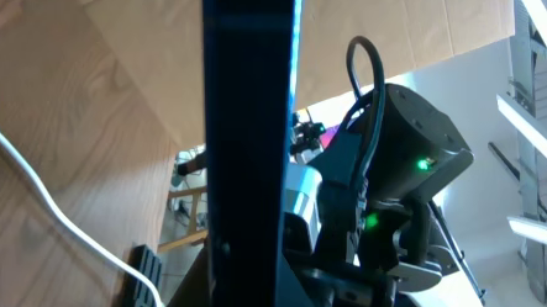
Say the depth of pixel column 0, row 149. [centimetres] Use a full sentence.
Pixel column 0, row 149 appears at a camera distance of 46.8 centimetres.
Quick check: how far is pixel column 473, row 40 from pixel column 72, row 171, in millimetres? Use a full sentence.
Going straight from pixel column 473, row 40 to pixel column 72, row 171 covers 798 millimetres.
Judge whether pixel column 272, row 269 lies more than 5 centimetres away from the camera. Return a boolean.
true
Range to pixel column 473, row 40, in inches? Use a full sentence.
Pixel column 473, row 40 lies at roughly 32.9 inches from the camera.
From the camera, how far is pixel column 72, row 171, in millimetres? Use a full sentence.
Looking through the camera, pixel column 72, row 171 is about 585 millimetres away.
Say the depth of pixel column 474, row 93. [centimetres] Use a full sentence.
The depth of pixel column 474, row 93 is 397.4 centimetres.
